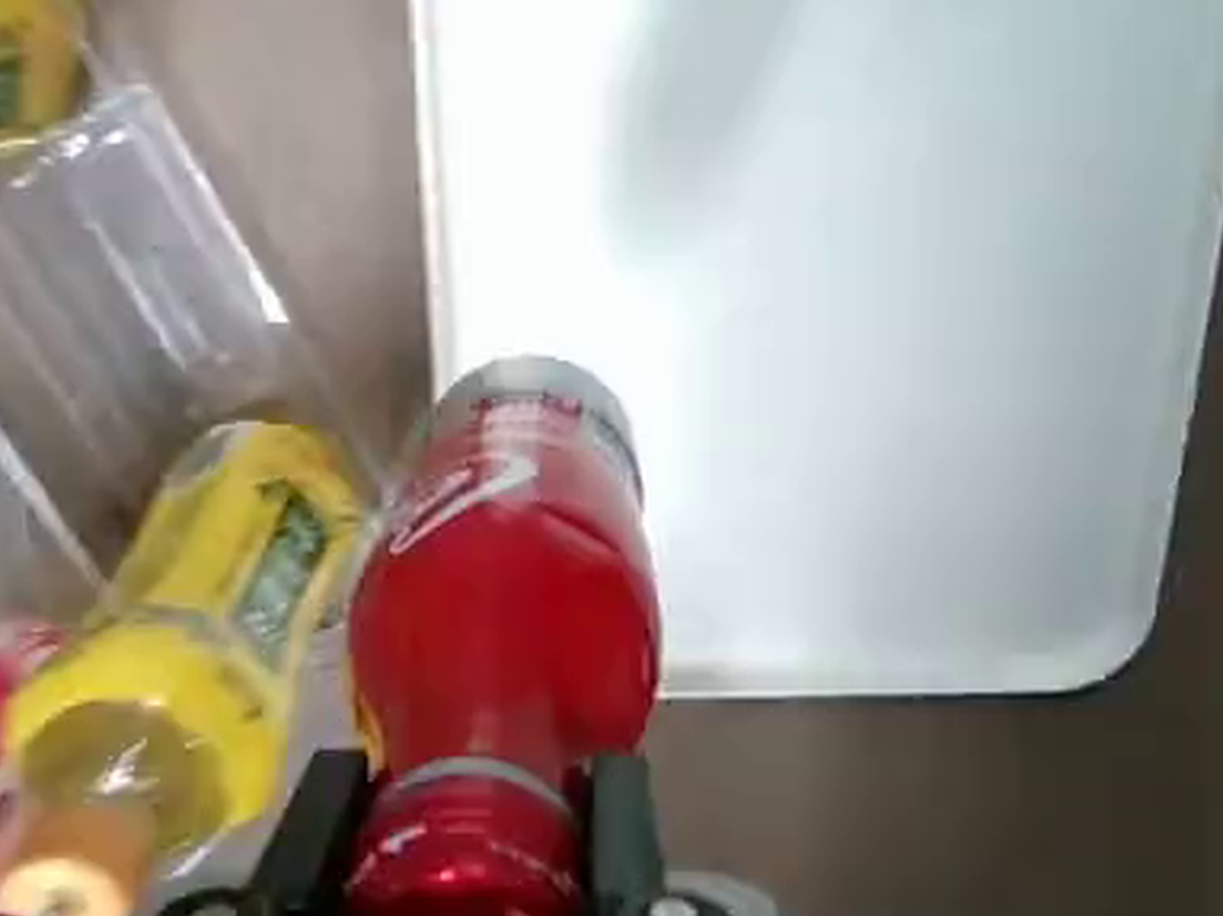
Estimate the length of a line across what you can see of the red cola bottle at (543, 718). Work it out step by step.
True size ~ 4.1 cm
Edges: (359, 718), (649, 718)
Apparent size = 649 - 359 = 290 px
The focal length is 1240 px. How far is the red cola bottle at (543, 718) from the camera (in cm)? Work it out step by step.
Distance = focal length * true size / apparent size = 1240 * 4.1 / 290 = 17.5 cm
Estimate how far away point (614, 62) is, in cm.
40.3
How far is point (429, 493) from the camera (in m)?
0.202
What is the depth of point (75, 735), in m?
0.290
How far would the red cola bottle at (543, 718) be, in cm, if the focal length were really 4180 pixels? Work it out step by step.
Distance = focal length * true size / apparent size = 4180 * 4.1 / 290 = 59.1 cm
